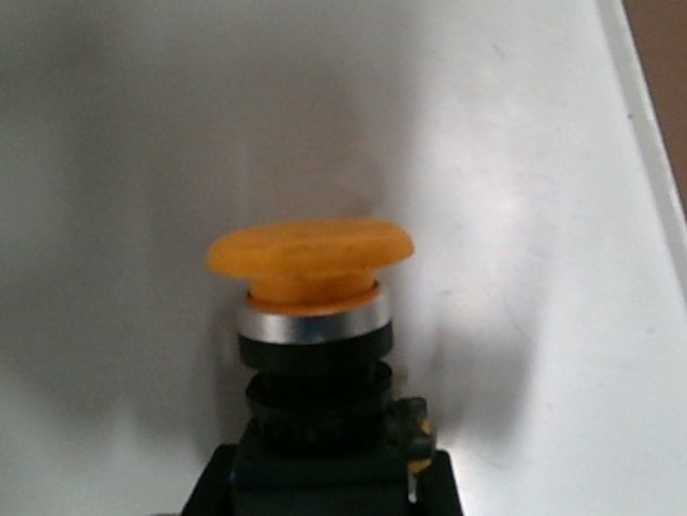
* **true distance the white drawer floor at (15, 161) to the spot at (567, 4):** 0.128 metres
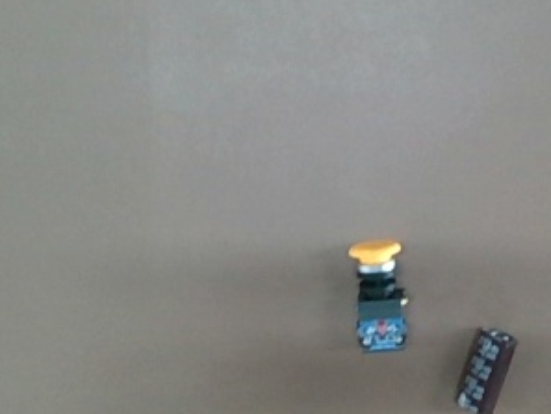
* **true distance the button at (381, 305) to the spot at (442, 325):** 0.061 metres
